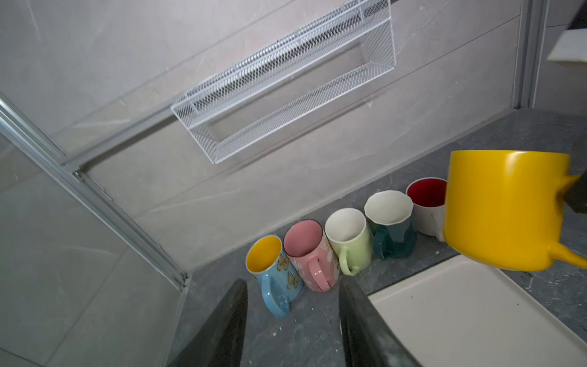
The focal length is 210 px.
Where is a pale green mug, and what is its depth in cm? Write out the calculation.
Location: (347, 231)
Edge pixels: (333, 248), (370, 232)
Apparent span = √((370 - 333)² + (248 - 232)²) = 40 px
Real span ≈ 7.7 cm
Distance from the camera = focal length · real span / apparent span = 210 · 7.7 / 40 = 40.4 cm
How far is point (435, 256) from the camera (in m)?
0.391
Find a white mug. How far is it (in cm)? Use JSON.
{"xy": [426, 190], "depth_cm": 44.2}
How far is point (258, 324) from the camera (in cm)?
43.2
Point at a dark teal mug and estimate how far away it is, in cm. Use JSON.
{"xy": [390, 205], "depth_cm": 40.9}
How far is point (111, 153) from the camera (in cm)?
51.0
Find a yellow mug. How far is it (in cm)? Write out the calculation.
Location: (506, 189)
Edge pixels: (515, 151), (515, 269)
Apparent span = 269 - 151 = 118 px
Real span ≈ 9.3 cm
Distance from the camera = focal length · real span / apparent span = 210 · 9.3 / 118 = 16.6 cm
